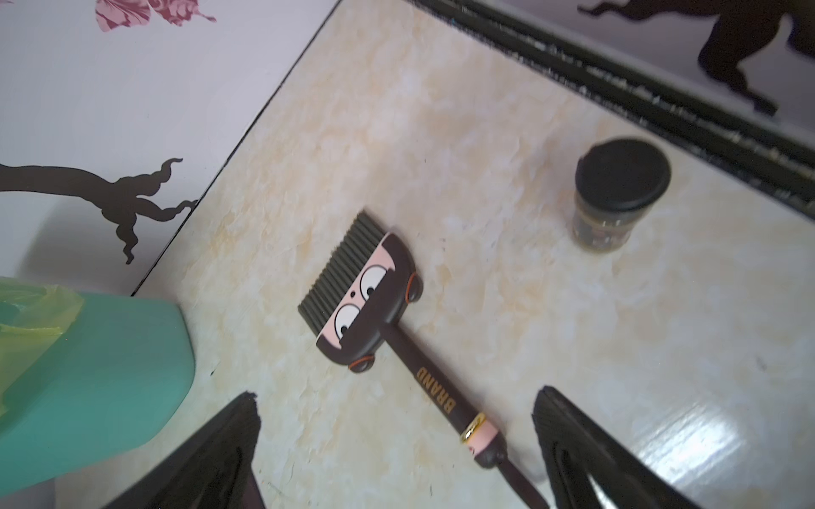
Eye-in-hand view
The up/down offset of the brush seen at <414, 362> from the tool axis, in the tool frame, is 13.1 cm down.
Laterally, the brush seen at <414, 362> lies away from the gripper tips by 2.1 cm right.
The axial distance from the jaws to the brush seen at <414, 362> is 13.3 cm.
